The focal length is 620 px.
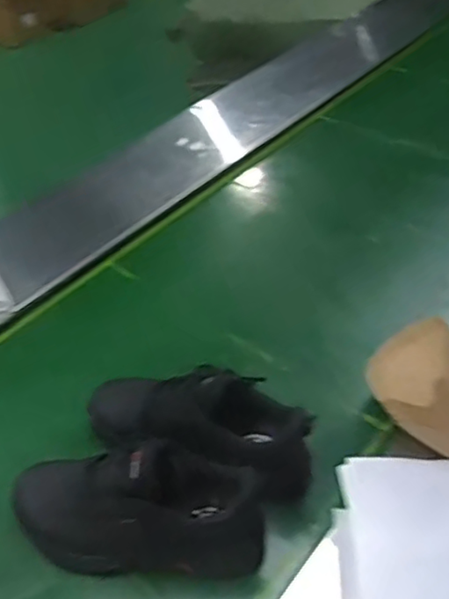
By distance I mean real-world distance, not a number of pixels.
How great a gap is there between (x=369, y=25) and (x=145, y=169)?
1.842 m

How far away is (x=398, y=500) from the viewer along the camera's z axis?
2.305 feet

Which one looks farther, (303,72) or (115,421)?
(303,72)

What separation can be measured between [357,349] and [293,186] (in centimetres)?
40.3

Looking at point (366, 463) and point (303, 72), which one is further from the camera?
point (303, 72)

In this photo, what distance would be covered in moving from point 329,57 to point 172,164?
505 mm

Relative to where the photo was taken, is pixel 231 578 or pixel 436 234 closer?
pixel 231 578

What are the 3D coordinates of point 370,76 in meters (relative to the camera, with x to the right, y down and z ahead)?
(0.385, -0.591, 1.630)

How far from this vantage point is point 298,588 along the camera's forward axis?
0.662 metres

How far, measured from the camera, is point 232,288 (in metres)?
0.961

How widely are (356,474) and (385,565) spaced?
95 mm

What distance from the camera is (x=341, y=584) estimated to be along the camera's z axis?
2.133 ft

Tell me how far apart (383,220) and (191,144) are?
0.405 meters

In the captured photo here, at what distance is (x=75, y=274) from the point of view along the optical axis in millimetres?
1074

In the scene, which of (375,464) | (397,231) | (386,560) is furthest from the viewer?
(397,231)

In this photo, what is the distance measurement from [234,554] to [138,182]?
79.5 centimetres

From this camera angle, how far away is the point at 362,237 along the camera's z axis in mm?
1071

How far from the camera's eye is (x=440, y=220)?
1.135 meters

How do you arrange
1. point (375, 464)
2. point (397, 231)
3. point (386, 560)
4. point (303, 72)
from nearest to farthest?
point (386, 560) → point (375, 464) → point (397, 231) → point (303, 72)

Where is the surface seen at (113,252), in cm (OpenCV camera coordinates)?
(-19.5, -8.4, 107.5)

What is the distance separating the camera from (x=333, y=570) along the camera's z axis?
2.170ft

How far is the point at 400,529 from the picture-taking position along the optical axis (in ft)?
2.245

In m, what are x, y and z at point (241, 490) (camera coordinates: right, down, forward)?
(0.016, 0.191, 0.644)
